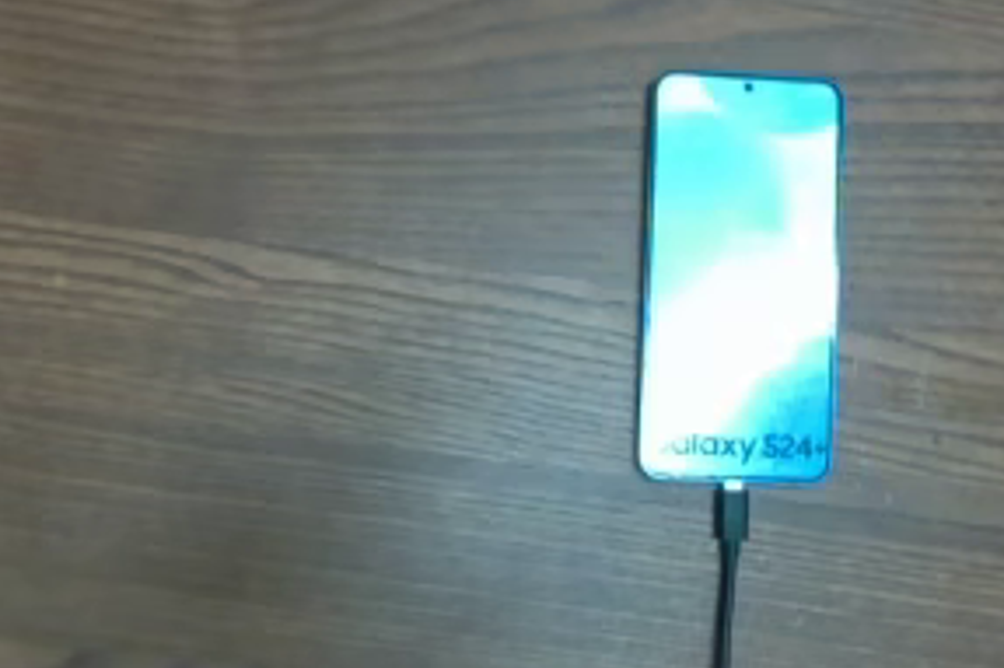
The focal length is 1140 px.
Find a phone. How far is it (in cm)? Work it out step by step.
Pixel: (743, 152)
Edge pixels: (734, 479), (749, 77)
Size in pixels = √((749 − 734)² + (479 − 77)²) = 402 px
Actual size ≈ 15.6 cm
Depth = focal length × actual size / size in pixels = 1140 × 15.6 / 402 = 44.2 cm
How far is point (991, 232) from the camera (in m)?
0.455
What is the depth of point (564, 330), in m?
0.443
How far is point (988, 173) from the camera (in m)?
0.455
